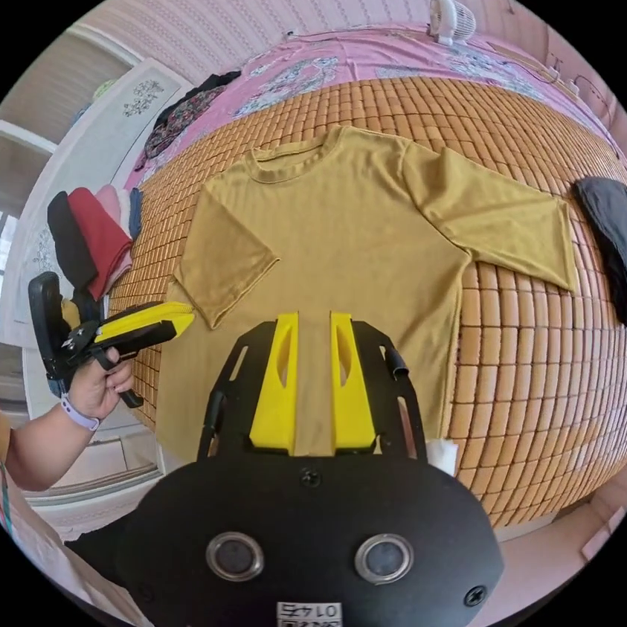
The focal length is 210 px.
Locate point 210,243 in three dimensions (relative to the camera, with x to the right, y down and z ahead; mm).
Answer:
(-202, -137, 366)

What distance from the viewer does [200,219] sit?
39.4 centimetres

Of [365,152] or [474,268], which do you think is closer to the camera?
[474,268]

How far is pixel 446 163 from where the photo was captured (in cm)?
22.2

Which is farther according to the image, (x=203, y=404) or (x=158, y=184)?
(x=158, y=184)

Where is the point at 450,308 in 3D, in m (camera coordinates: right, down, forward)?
(0.153, -0.006, 0.205)

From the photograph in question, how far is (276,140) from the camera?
35.7 cm

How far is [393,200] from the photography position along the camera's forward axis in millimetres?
253

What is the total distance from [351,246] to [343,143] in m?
0.21

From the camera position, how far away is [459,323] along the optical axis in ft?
0.65

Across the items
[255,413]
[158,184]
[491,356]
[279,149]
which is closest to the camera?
[255,413]

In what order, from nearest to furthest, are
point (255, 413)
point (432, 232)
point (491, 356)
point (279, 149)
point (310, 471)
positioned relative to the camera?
point (310, 471) → point (255, 413) → point (491, 356) → point (432, 232) → point (279, 149)

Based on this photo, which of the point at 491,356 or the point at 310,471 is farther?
the point at 491,356

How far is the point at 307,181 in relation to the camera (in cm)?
30.9

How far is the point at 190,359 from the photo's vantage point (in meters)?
0.34

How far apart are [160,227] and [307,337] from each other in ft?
1.77

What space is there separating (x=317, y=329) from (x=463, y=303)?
17.9 centimetres

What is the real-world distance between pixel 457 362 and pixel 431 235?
0.15m

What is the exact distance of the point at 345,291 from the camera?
10.10 inches

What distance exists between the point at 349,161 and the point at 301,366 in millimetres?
327

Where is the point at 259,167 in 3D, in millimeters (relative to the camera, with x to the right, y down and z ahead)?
(-110, -295, 355)

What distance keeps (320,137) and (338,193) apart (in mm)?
160

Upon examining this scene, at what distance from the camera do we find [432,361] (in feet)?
0.67
